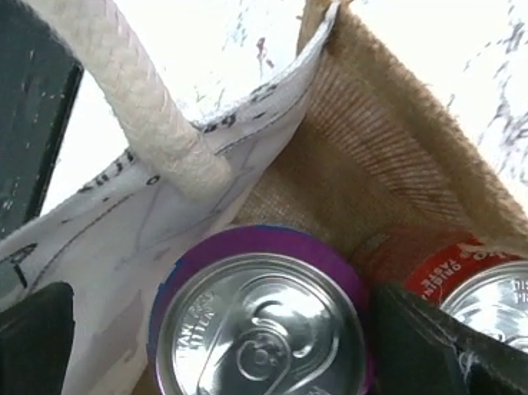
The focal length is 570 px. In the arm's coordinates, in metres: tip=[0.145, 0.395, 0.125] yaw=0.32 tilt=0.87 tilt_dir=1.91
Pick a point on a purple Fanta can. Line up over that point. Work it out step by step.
Purple Fanta can: pixel (259, 355)
Where the gripper would land: (221, 292)
Error right in the picture ≈ 0.010 m
Error up in the picture ≈ -0.016 m
Picture right, in the arm's axes = (cos(yaw), sin(yaw)) = (cos(0.32), sin(0.32)) = (0.949, 0.315)
Picture up, in the arm's axes = (-sin(yaw), cos(yaw)) = (-0.315, 0.949)
Move = error right × picture right + error up × picture up = 0.010 × (0.949, 0.315) + (-0.016) × (-0.315, 0.949) = (0.015, -0.012) m
New position = tip + move = (0.145, 0.395) + (0.015, -0.012) = (0.160, 0.383) m
Distance to move = √(0.015² + (-0.012)²) = 0.019 m
Lined up before moving (within 0.02 m)? 0.019 < 0.02, so yes
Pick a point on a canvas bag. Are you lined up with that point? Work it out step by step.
Canvas bag: pixel (405, 159)
Where the gripper would land: (221, 292)
Error right in the picture ≈ 0.050 m
Error up in the picture ≈ 0.035 m
Picture right, in the arm's axes = (cos(yaw), sin(yaw)) = (cos(0.32), sin(0.32)) = (0.949, 0.315)
Picture up, in the arm's axes = (-sin(yaw), cos(yaw)) = (-0.315, 0.949)
Move = error right × picture right + error up × picture up = 0.050 × (0.949, 0.315) + 0.035 × (-0.315, 0.949) = (0.036, 0.049) m
New position = tip + move = (0.145, 0.395) + (0.036, 0.049) = (0.181, 0.444) m
Distance to move = √(0.036² + 0.049²) = 0.061 m
Lined up (within 0.02 m)? 0.061 ≥ 0.02, so no
